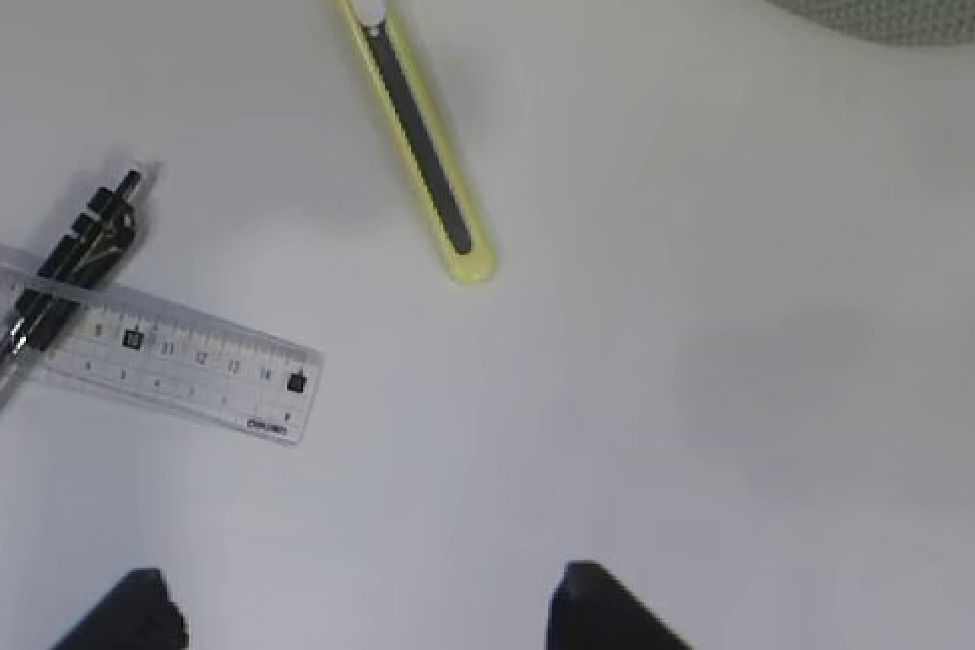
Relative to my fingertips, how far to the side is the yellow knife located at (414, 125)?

right: 2.1 cm

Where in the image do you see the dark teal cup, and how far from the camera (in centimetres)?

The camera can't see the dark teal cup from here.

